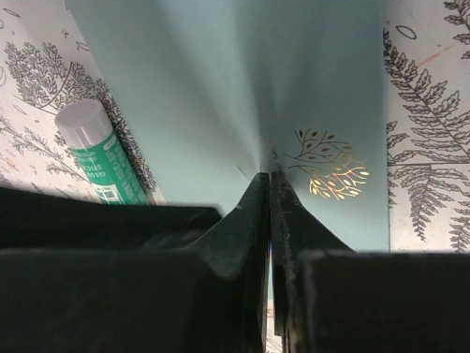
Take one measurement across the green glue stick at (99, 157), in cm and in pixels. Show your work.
Actual size: about 1.9 cm
Opposite edges: (81, 167), (120, 147)
Apparent size = sqrt((120 - 81)^2 + (167 - 147)^2) = 44 px
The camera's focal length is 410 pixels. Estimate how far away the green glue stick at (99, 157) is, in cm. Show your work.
Distance from the camera = focal length * actual size / apparent size = 410 * 1.9 / 44 = 17.7 cm
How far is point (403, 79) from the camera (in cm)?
10.4
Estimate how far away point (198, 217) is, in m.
0.130
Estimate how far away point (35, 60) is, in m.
0.176
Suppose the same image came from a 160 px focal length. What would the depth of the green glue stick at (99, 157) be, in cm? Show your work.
Distance from the camera = focal length * actual size / apparent size = 160 * 1.9 / 44 = 6.9 cm
